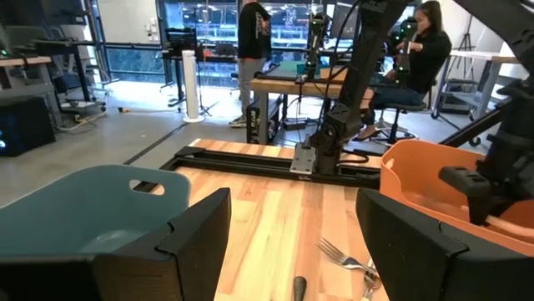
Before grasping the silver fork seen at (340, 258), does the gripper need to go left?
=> No
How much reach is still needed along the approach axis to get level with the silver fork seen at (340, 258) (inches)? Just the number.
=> 8.9
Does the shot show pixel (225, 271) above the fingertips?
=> No
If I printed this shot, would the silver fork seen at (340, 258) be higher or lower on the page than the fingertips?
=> Lower
